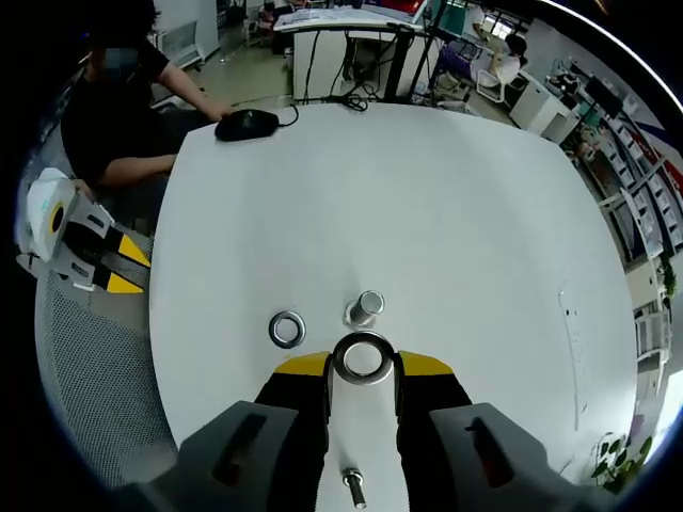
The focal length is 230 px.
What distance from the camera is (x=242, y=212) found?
0.243 meters

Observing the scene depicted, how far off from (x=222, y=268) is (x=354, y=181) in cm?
19.1

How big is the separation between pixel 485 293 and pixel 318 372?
233 mm

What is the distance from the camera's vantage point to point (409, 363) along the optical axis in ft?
0.304

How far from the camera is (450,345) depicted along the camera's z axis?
21.0cm

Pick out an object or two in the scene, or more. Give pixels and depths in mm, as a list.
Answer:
- upright threaded silver stud (365, 306): 150 mm
- flat silver metal washer (361, 357): 196 mm

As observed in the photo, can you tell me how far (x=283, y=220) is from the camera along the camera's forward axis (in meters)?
0.245

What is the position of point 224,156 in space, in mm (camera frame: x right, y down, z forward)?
(-201, -151, 279)

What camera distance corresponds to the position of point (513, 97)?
6.993 feet

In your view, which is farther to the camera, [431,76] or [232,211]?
[431,76]

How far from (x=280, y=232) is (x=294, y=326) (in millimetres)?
104

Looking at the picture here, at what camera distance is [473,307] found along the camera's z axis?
0.230 meters

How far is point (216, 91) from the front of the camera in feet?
5.859

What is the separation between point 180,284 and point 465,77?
246.0 centimetres

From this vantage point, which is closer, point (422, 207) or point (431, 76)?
point (422, 207)

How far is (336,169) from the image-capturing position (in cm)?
28.7

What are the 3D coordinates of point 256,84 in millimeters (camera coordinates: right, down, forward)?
(-1135, -1951, 1852)
